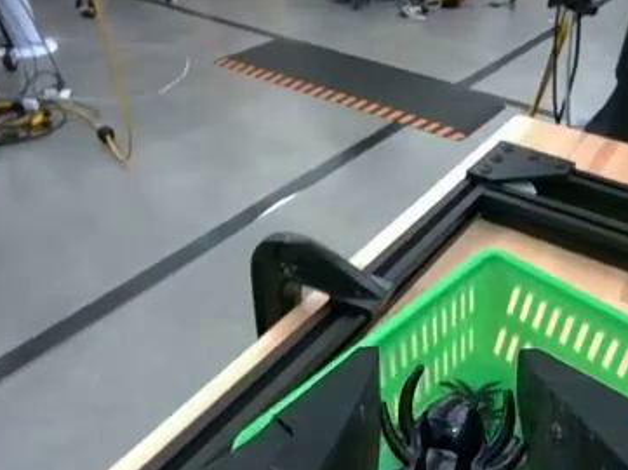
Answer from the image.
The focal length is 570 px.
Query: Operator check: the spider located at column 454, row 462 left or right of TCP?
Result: Right.
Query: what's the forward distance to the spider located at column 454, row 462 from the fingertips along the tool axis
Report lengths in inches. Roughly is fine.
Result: 4 in.
